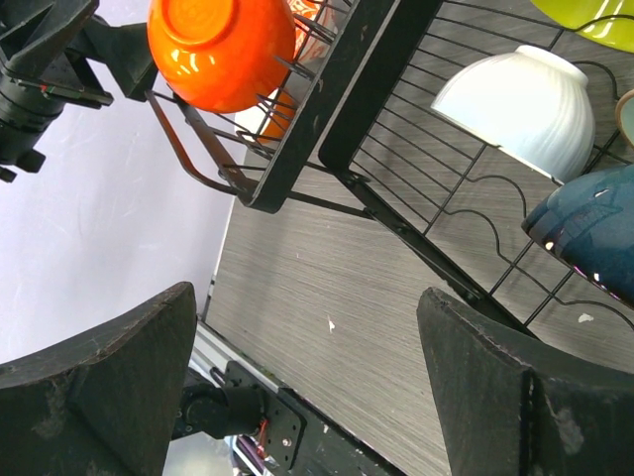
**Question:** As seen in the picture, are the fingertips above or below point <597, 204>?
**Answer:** The fingertips appear below point <597, 204> in the picture.

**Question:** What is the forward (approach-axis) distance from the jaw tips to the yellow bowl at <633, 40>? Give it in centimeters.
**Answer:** I'd say 23 centimeters.

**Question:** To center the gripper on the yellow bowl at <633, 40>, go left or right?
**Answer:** Looks like right.

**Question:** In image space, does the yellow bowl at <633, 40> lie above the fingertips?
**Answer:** Yes.

